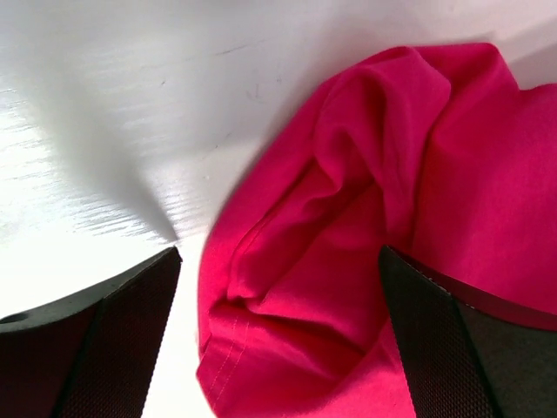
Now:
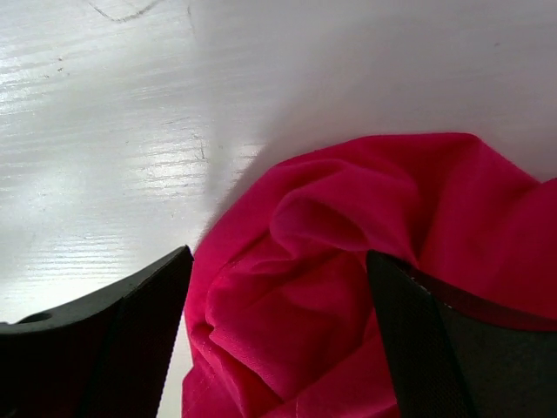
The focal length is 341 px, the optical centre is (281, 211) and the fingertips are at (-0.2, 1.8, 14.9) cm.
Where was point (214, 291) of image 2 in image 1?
[243, 258]
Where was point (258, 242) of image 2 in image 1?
[301, 180]
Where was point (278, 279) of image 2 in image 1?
[321, 221]
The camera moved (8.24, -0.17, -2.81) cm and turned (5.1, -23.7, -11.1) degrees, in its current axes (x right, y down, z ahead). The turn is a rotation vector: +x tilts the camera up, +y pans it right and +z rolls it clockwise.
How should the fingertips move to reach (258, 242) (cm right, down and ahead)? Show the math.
In image 1: (301, 180)
Lens distortion: small
Corrected for the turn = (301, 180) rotated by (-5.1, 23.7, 11.1) degrees = (457, 229)
Shift in x = 457 - 258 = 199 px
Pixels from centre = 457 - 281 = 176 px
Depth = (focal length · move right - pixels from centre · move ahead) / shift = (341 · 8.24 - 176 · (-2.81)) / 199 = (2809.84 - (-494.56)) / 199 = 3304.4 / 199 = 16.6 cm
Right of the camera = (x - centre x) · depth / focal length = (258 - 281) · 16.6 / 341 = -1.1 cm
Down from the camera = (y - centre y) · depth / focal length = (242 - 211) · 16.6 / 341 = 1.5 cm
From the fingertips = (right, down, depth) - fingertips = (-1.1, 1.5, 16.6) - (-0.2, 1.8, 14.9) = (-0.9, -0.3, 1.7) cm
Between the fingers? maybe
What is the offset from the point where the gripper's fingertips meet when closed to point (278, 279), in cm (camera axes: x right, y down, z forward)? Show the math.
In image 1: (321, 221)
Lens distortion: small
Corrected for the turn = (321, 221) rotated by (-5.1, 23.7, 11.1) degrees = (475, 280)
Shift in x = 475 - 278 = 197 px
Pixels from centre = 475 - 281 = 194 px
Depth = (focal length · move right - pixels from centre · move ahead) / shift = (341 · 8.24 - 194 · (-2.81)) / 197 = (2809.84 - (-545.14)) / 197 = 3354.98 / 197 = 17.0 cm
Right of the camera = (x - centre x) · depth / focal length = (278 - 281) · 17.0 / 341 = -0.1 cm
Down from the camera = (y - centre y) · depth / focal length = (279 - 211) · 17.0 / 341 = 3.4 cm
From the fingertips = (right, down, depth) - fingertips = (-0.1, 3.4, 17.0) - (-0.2, 1.8, 14.9) = (0.1, 1.6, 2.1) cm
Between the fingers? no
